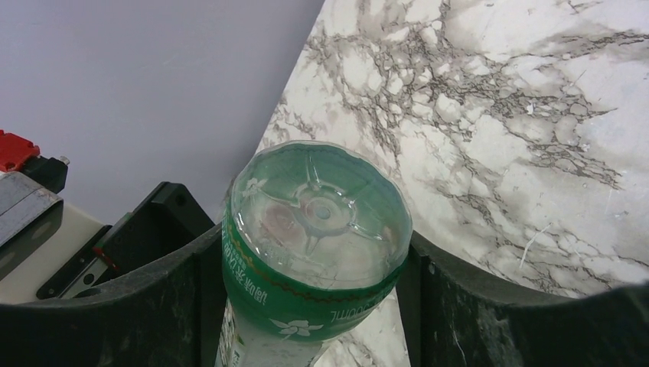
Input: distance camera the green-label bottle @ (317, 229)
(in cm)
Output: 10.1 cm
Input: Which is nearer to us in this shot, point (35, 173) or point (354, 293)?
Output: point (354, 293)
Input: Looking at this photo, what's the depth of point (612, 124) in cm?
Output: 23.5 cm
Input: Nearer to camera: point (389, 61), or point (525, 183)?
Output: point (525, 183)
